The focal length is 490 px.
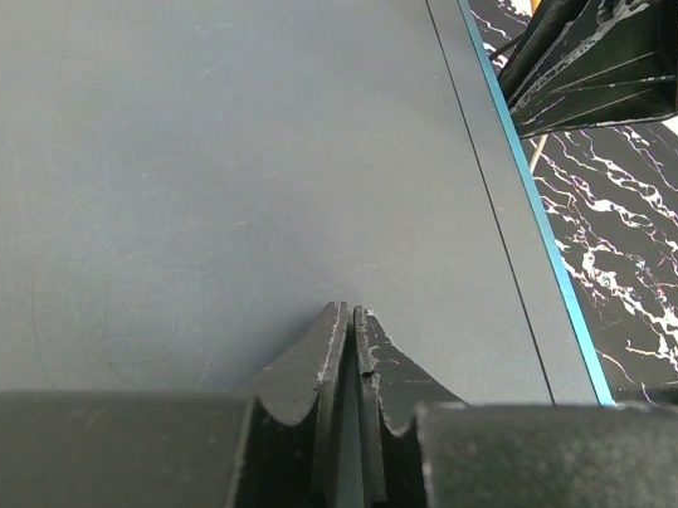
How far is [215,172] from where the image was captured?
6.77 inches

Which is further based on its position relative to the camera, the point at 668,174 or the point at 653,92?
the point at 668,174

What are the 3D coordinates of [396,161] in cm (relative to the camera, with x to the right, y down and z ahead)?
(2.2, -3.4, 18.1)

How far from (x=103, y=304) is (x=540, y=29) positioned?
7.87 inches

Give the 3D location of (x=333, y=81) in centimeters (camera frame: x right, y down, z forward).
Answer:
(-0.2, -6.9, 19.5)

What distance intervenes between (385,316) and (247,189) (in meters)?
0.064

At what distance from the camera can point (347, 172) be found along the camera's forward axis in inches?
6.98

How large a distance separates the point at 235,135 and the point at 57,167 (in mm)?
60

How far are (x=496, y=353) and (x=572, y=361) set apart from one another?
2.5 centimetres

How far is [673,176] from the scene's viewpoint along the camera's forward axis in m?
0.616

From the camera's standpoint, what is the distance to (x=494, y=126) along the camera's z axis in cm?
19.3

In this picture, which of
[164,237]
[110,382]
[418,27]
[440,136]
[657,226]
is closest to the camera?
[110,382]

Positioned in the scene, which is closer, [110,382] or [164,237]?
[110,382]

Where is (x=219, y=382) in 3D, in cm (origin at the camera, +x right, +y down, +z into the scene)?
(-3.4, 3.7, 14.2)

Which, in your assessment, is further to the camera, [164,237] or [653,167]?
[653,167]

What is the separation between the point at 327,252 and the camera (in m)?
0.164

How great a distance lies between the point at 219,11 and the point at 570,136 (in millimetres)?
537

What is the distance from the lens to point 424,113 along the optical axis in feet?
0.630

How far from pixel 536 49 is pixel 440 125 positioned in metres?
0.062

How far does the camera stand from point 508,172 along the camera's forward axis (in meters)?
0.183

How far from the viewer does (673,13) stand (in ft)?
0.548

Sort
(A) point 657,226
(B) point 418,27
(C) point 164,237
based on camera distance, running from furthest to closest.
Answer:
1. (A) point 657,226
2. (B) point 418,27
3. (C) point 164,237

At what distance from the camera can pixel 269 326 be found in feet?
0.497
